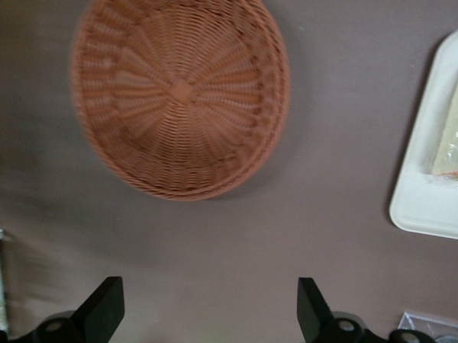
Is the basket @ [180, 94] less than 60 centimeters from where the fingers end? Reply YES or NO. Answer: YES.
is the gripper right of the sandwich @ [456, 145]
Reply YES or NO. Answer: NO.
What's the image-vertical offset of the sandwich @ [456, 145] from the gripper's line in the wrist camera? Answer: Up 6.8 centimeters.
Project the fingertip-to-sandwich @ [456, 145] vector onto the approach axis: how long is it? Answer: Around 24.0 centimeters.
